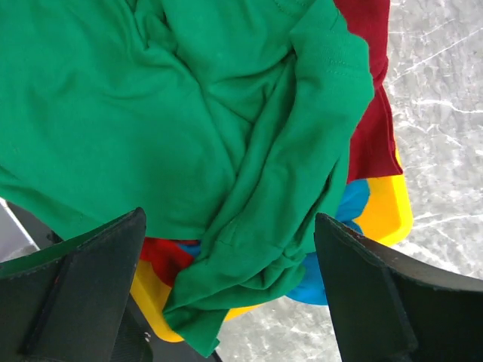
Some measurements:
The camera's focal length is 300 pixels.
Along where the gripper points, the separation between its tips and the green cloth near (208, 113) is 7 centimetres.
